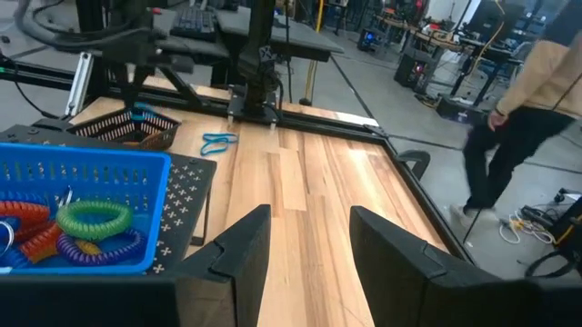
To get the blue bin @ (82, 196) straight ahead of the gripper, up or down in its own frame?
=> The gripper should go down.
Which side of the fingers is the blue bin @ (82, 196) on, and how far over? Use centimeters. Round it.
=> Roughly 17 centimeters to the left.
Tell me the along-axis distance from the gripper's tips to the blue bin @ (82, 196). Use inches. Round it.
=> 4 inches from the fingertips.
